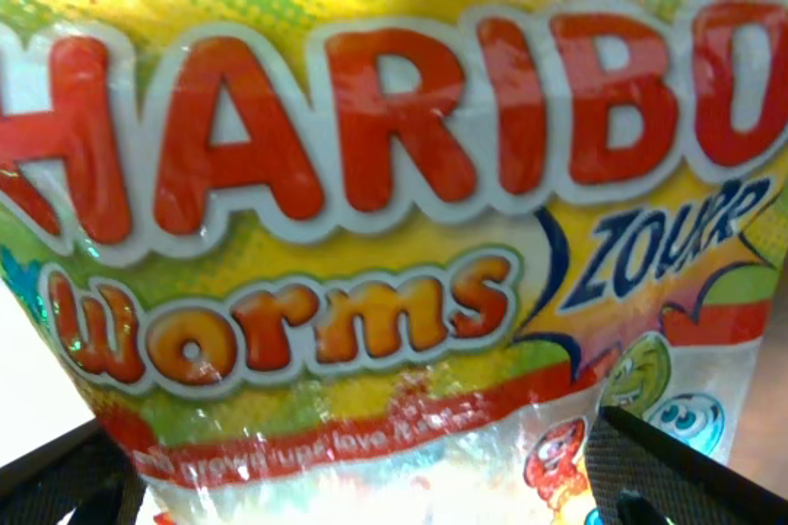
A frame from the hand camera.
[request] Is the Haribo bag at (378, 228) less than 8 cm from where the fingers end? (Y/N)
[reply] Y
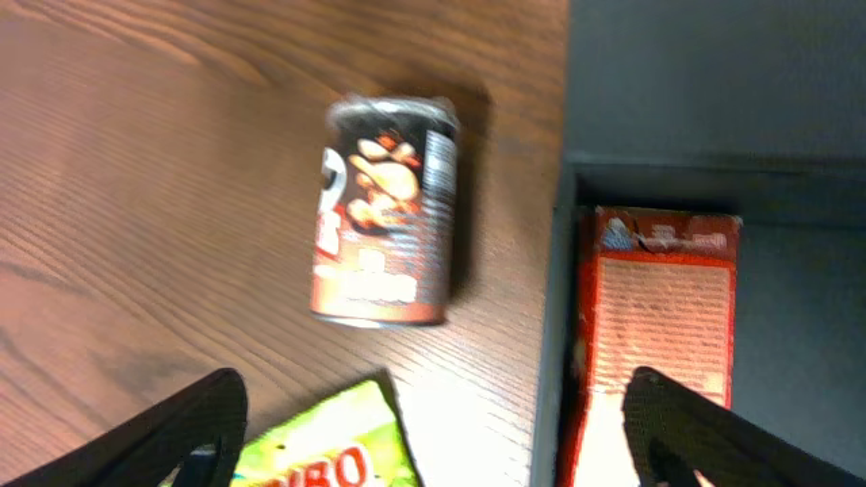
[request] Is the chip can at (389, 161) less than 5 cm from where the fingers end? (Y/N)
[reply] N
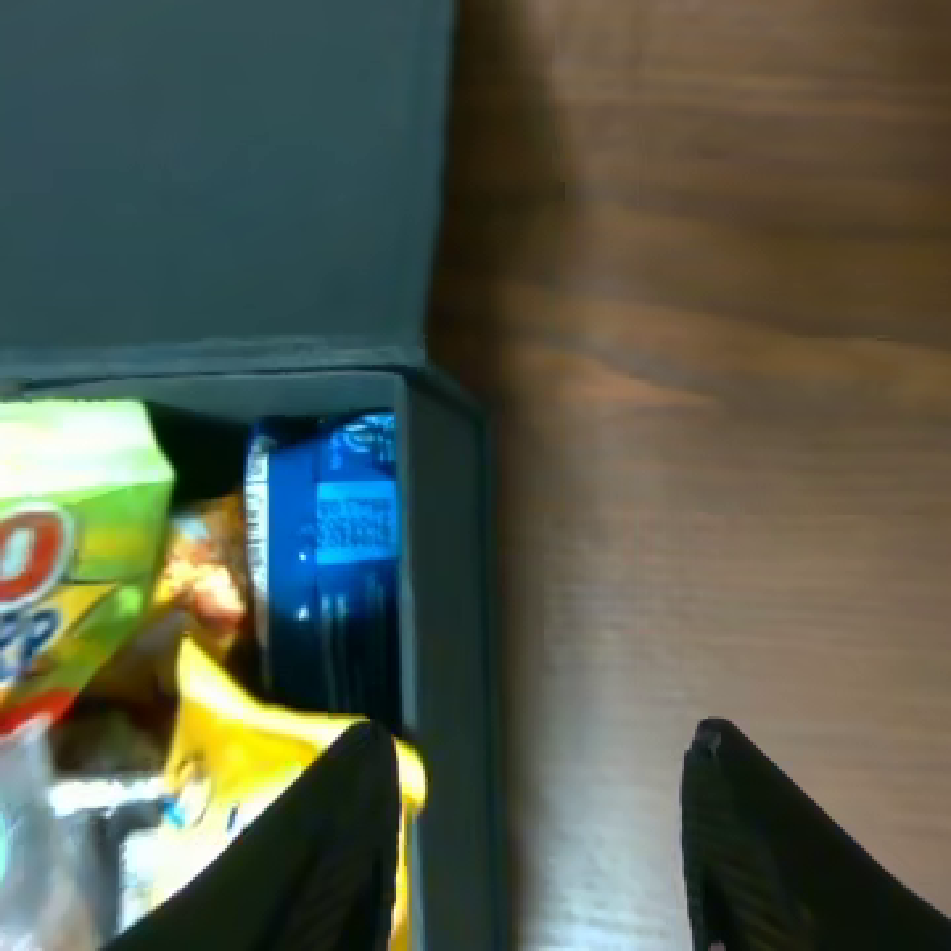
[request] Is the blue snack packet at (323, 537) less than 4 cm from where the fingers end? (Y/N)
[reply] N
